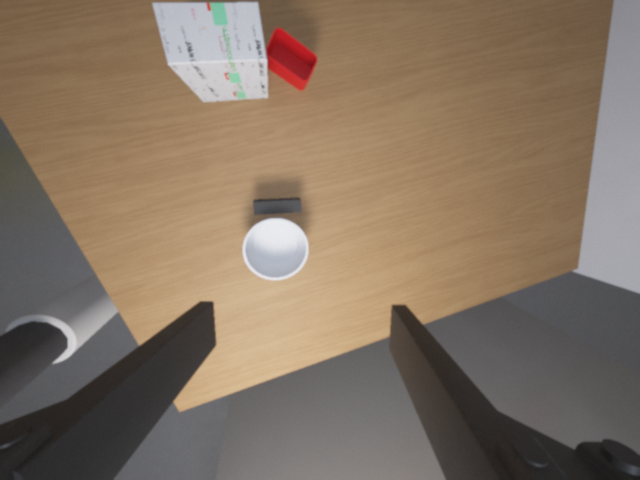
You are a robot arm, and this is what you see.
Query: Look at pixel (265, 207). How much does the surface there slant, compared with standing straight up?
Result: roughly 90 degrees
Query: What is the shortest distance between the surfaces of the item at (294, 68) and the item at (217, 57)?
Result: roughly 0.5 cm
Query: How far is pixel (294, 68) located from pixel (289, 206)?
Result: roughly 20.2 cm
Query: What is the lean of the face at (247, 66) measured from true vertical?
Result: roughly 0 degrees
